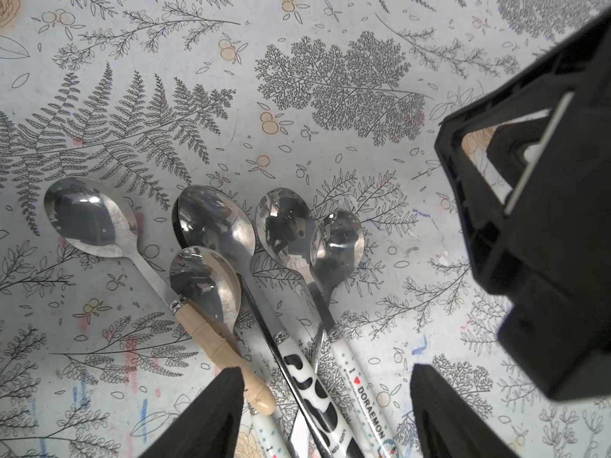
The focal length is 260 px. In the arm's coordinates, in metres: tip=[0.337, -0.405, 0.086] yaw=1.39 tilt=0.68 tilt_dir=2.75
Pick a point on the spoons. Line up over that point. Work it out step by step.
Spoons: pixel (210, 234)
Going straight down, the gripper lands at: (304, 337)
Offset right in the picture ≈ -0.057 m
Offset up in the picture ≈ 0.059 m
Picture right, in the arm's axes = (cos(yaw), sin(yaw)) = (cos(1.39), sin(1.39)) = (0.180, 0.984)
Picture up, in the arm's axes = (-sin(yaw), cos(yaw)) = (-0.984, 0.180)
Move = offset right · picture right + offset up · picture up = -0.057 · (0.180, 0.984) + 0.059 · (-0.984, 0.180) = (-0.068, -0.045) m
New position = tip + move = (0.337, -0.405) + (-0.068, -0.045) = (0.269, -0.450) m
Distance to move = √((-0.068)² + (-0.045)²) = 0.082 m
Lined up before moving (within 0.02 m)? 0.082 ≥ 0.02, so no
